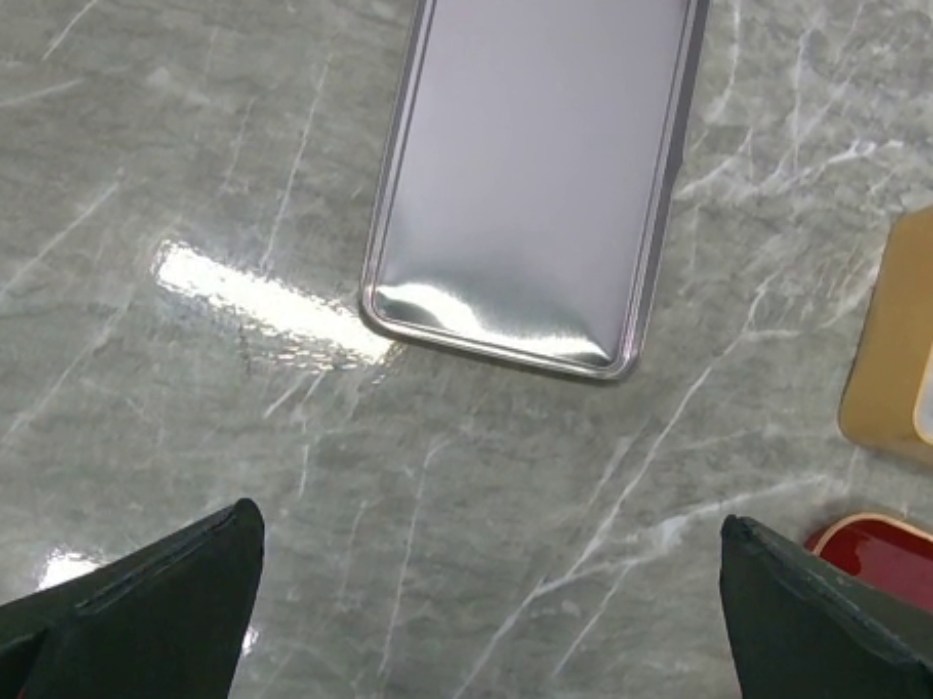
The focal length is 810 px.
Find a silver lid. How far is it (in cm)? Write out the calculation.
Location: (534, 142)
Endpoints: (395, 110), (678, 169)
Size in the image = sqrt((678 - 395)^2 + (169 - 110)^2) = 289 px
Actual size: about 12.4 cm
Distance from the camera = focal length * actual size / size in the image = 810 * 12.4 / 289 = 34.8 cm
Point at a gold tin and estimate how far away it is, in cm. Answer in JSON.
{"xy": [886, 337], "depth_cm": 35.8}
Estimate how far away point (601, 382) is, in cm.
34.7
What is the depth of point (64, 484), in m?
0.299
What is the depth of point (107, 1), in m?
0.299
